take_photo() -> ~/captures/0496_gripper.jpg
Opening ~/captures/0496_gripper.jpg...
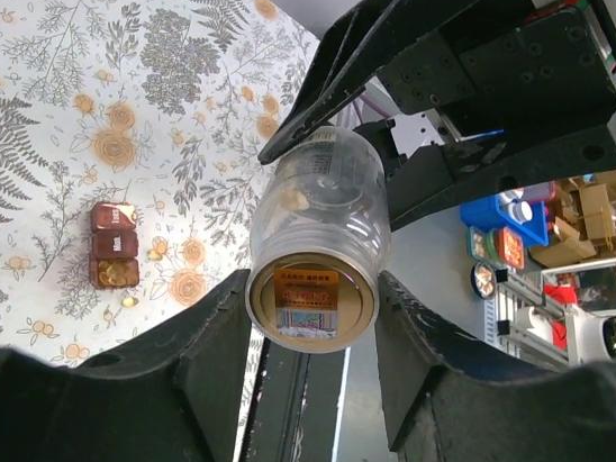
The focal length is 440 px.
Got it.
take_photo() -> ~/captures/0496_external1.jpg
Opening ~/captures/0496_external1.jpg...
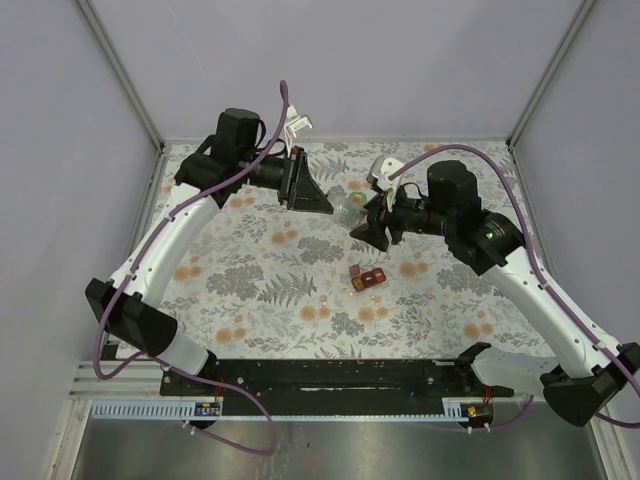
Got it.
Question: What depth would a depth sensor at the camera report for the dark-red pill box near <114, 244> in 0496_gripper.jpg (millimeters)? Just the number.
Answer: 430

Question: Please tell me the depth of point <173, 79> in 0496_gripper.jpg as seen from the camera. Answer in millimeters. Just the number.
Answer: 549

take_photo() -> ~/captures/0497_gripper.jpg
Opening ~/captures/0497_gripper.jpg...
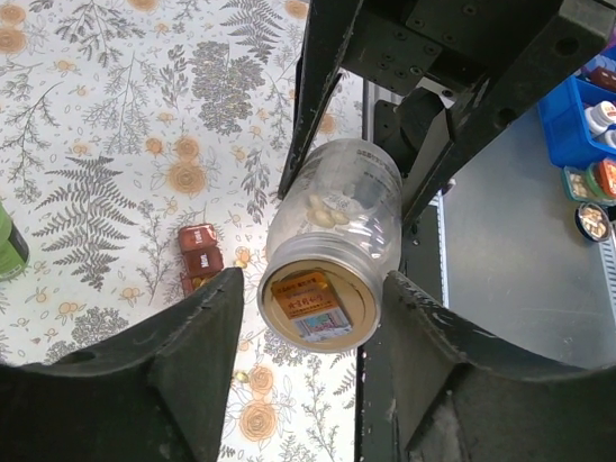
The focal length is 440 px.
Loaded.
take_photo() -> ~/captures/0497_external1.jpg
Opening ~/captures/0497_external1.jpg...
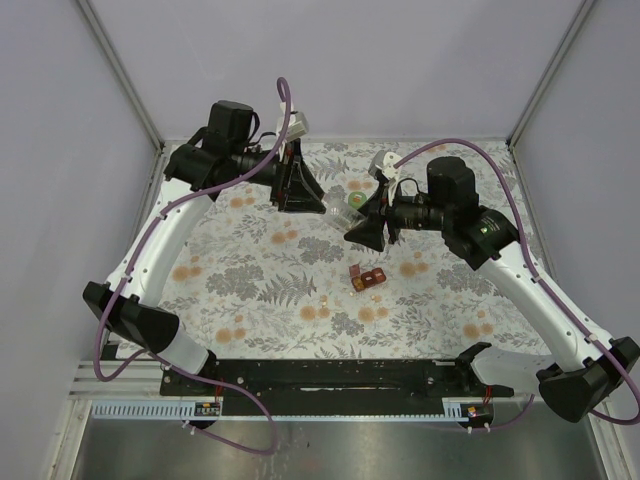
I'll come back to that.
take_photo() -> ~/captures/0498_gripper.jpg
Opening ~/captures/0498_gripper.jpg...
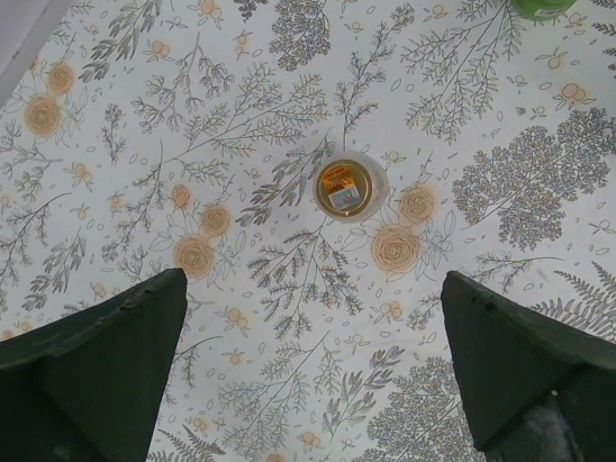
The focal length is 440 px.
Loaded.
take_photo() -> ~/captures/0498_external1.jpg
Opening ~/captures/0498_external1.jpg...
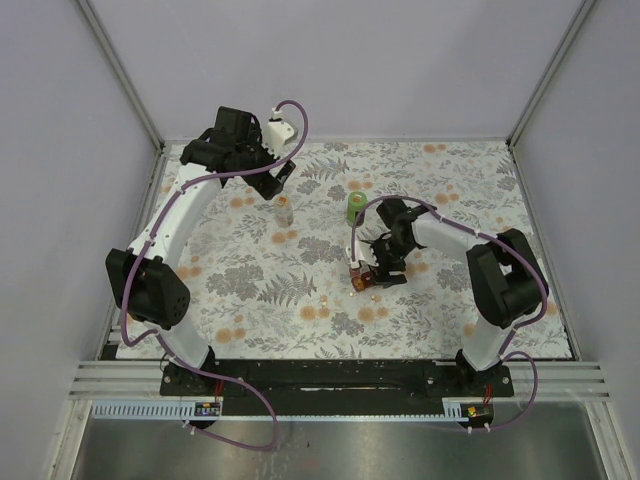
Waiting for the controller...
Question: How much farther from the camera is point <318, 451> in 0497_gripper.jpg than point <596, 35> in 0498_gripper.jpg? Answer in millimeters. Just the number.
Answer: 164

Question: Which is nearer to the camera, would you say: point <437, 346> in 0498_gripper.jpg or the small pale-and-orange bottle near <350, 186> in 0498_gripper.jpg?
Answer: small pale-and-orange bottle near <350, 186> in 0498_gripper.jpg

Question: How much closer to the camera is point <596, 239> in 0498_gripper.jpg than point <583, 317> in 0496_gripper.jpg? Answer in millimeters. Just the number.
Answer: 668

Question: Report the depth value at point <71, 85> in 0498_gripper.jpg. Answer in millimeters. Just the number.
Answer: 412

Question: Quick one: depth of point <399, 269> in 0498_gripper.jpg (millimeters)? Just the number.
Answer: 366

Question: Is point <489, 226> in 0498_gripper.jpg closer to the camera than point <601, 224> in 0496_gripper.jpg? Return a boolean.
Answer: true

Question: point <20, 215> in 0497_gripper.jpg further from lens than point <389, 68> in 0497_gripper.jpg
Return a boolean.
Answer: true

